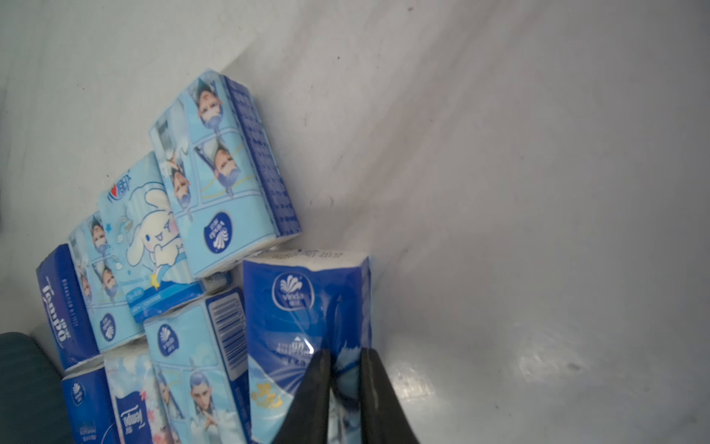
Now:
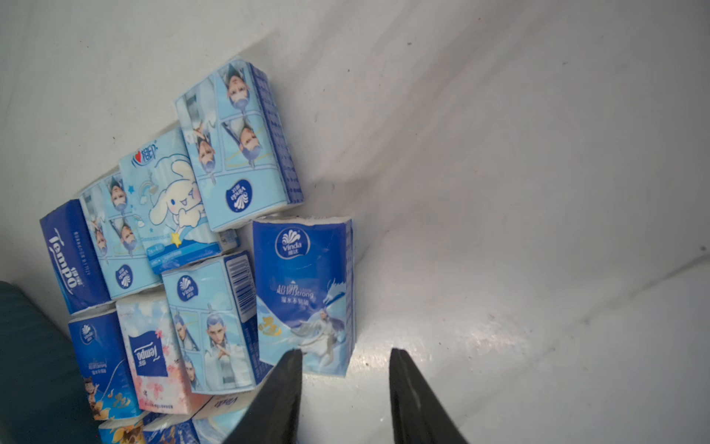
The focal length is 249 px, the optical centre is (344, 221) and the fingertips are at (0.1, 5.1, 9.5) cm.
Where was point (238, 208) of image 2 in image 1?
[218, 248]
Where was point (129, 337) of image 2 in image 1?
[116, 398]
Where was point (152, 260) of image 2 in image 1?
[133, 307]
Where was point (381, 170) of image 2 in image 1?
[387, 176]
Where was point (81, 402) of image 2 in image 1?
out of view
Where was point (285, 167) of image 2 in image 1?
[273, 191]
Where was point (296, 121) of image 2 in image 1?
[283, 129]
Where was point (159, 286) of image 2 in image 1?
[142, 338]
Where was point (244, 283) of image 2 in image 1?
[233, 329]
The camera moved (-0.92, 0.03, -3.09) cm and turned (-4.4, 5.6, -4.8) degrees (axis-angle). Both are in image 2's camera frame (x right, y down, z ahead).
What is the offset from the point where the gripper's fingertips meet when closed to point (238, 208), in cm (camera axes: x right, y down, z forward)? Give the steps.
Same point in image 1: (218, 248)
Lens distortion: small
Corrected for the turn = (218, 248) rotated by (4.4, -5.6, 4.8) degrees = (185, 218)
Disparity in x = 185 - 238 = -53 px
Pixels from centre = 185 - 344 = -159 px
Depth = (focal length * move right - pixels from centre * move ahead) / disparity = (249 * (-0.92) - (-159) * (-3.09)) / (-53) = (-229.08 - 491.31) / (-53) = -720.39 / (-53) = 13.6 cm
Right of the camera = (x - centre x) * depth / focal length = (238 - 344) * 13.6 / 249 = -5.8 cm
Down from the camera = (y - centre y) * depth / focal length = (208 - 221) * 13.6 / 249 = -0.7 cm
Offset = (right, down, depth) - fingertips = (-5.8, -0.7, 13.6) - (0.1, 5.1, 9.5) = (-5.9, -5.8, 4.1) cm
Is that point where the fingertips would close? no
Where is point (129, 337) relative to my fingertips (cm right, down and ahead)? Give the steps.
Same point in image 1: (116, 398)
Lens distortion: small
Corrected for the turn = (116, 398) rotated by (4.4, -5.6, 4.8) degrees = (66, 366)
Disparity in x = 66 - 129 = -63 px
Pixels from centre = 66 - 344 = -278 px
Depth = (focal length * move right - pixels from centre * move ahead) / disparity = (249 * (-0.92) - (-278) * (-3.09)) / (-63) = (-229.08 - 859.02) / (-63) = -1088.1 / (-63) = 17.3 cm
Right of the camera: about -15.0 cm
Down from the camera: about 7.5 cm
Offset = (right, down, depth) - fingertips = (-15.0, 7.5, 17.3) - (0.1, 5.1, 9.5) = (-15.1, 2.4, 7.8) cm
Is that point where the fingertips would close? no
